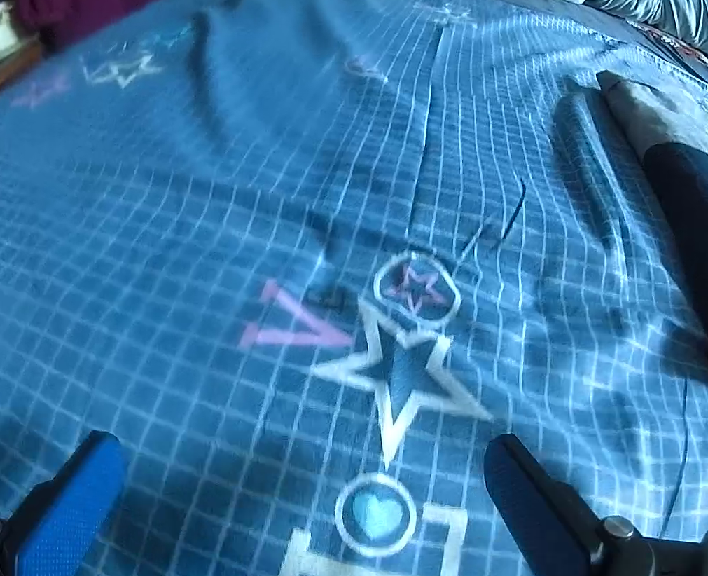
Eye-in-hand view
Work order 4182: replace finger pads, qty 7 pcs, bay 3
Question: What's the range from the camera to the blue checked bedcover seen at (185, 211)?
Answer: I'd estimate 19.6 centimeters.

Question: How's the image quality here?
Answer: Soft and a bit grainy, bluish cast

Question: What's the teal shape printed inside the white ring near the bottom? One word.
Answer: Heart

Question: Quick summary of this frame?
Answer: A gripper's two blue-padded fingers are over a rumpled blue fabric cover with a white grid, stars and other printed shapes.

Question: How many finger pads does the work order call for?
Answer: 7 pcs

